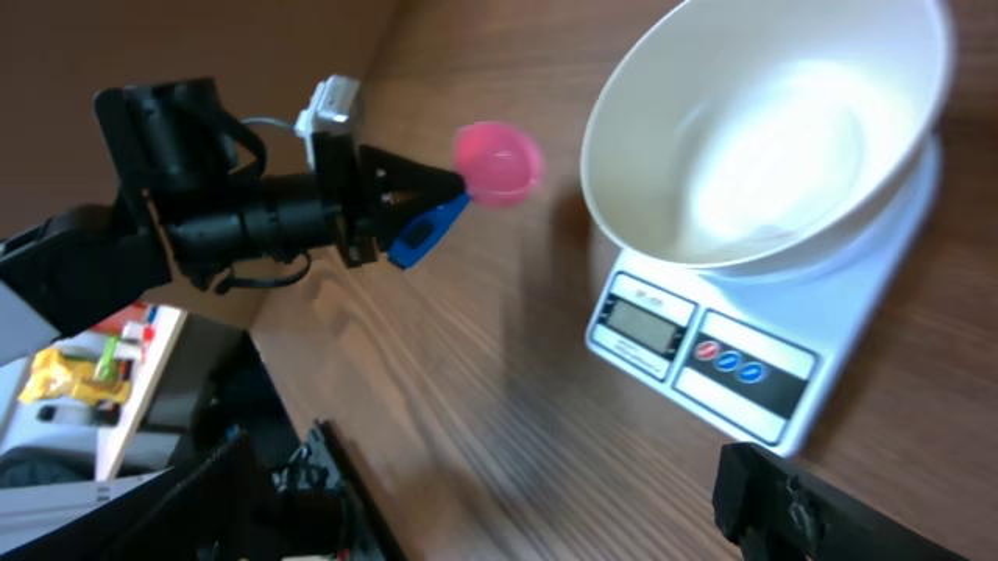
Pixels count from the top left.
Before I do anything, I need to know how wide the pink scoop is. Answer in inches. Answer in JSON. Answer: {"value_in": 2.8}
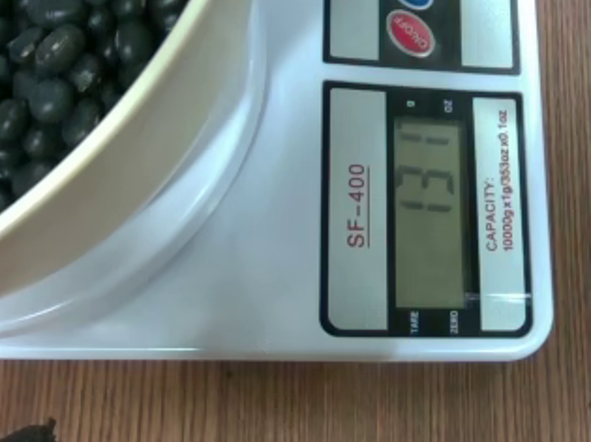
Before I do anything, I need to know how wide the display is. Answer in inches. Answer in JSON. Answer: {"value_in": 0.7}
